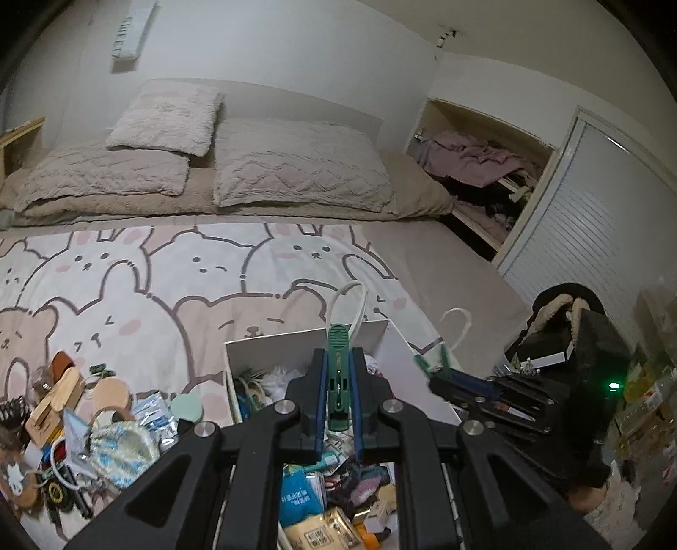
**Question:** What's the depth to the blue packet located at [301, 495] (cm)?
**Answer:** 23.2 cm

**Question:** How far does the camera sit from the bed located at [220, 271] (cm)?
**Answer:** 54.8 cm

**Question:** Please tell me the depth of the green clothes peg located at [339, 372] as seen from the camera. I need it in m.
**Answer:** 0.113 m

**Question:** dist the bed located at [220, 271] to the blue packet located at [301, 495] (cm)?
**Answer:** 47.8 cm

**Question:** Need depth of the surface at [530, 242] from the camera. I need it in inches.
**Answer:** 32.6 in

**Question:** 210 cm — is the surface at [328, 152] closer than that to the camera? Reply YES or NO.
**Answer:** YES

